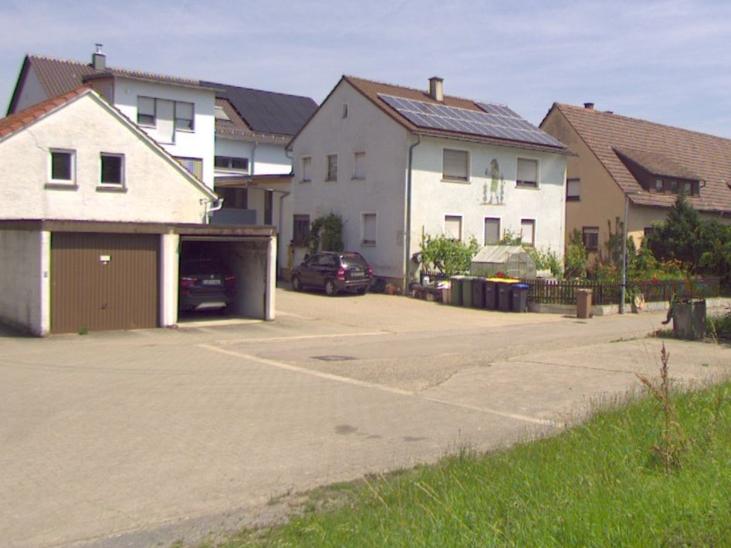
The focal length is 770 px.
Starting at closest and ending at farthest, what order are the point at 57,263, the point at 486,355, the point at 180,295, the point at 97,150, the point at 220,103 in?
the point at 486,355, the point at 57,263, the point at 180,295, the point at 97,150, the point at 220,103

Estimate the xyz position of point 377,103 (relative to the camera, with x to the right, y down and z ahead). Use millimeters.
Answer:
(562, -7000, 32461)

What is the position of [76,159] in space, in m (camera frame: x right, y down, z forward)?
(-8.64, -3.32, 23.27)

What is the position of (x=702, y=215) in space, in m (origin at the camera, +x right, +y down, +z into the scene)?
(20.67, -3.42, 46.02)

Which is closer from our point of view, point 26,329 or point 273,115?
point 26,329

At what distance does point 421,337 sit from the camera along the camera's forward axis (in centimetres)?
1855

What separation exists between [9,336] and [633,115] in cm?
4267

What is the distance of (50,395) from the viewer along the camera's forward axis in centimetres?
1046

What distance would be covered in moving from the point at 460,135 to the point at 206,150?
13.4 metres

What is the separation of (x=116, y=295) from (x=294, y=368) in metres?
6.80

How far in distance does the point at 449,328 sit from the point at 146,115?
22003mm

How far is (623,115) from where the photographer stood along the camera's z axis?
160 ft

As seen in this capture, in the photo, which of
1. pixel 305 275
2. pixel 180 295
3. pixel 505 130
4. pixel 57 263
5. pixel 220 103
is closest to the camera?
pixel 57 263

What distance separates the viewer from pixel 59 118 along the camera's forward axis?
903 inches

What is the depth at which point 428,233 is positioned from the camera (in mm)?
31230

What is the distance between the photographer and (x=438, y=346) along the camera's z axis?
1700 cm

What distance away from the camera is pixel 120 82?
3576 cm

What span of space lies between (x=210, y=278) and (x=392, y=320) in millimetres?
5431

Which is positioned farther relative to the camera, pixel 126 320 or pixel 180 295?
pixel 180 295

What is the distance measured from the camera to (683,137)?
5211cm

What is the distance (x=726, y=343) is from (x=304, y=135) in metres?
24.3

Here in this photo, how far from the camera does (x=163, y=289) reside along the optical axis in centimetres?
1887

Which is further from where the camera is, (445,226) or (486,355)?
(445,226)
